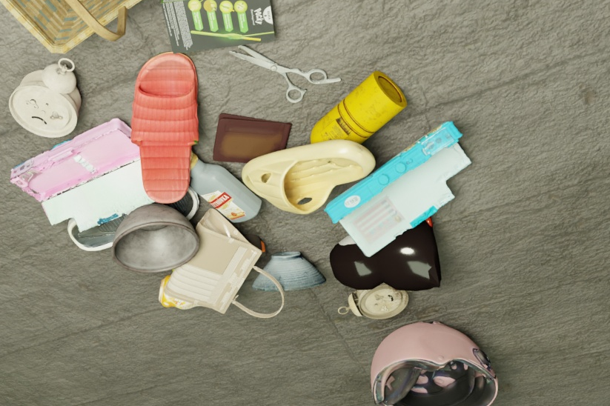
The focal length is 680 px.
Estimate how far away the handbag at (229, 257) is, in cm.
119.5
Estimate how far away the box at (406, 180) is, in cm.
106.6
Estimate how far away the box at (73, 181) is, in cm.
114.5
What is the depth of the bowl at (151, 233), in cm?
112.8
